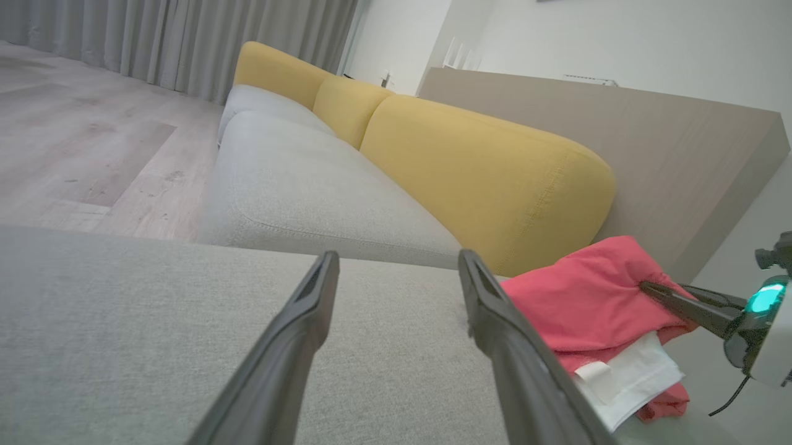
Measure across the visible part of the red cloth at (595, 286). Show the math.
Real size ≈ 11.3 cm
Endpoints: (580, 250), (622, 350)
Size in pixels = √((622 - 580)² + (350 - 250)²) = 108 px
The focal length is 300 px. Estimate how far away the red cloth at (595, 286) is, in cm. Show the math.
Depth = focal length × real size / size in pixels = 300 × 11.3 / 108 = 31.4 cm
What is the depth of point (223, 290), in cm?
25.3
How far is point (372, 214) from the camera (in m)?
0.642
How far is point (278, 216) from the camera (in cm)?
50.8
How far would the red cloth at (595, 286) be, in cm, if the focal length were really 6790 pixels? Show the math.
Depth = focal length × real size / size in pixels = 6790 × 11.3 / 108 = 710.4 cm
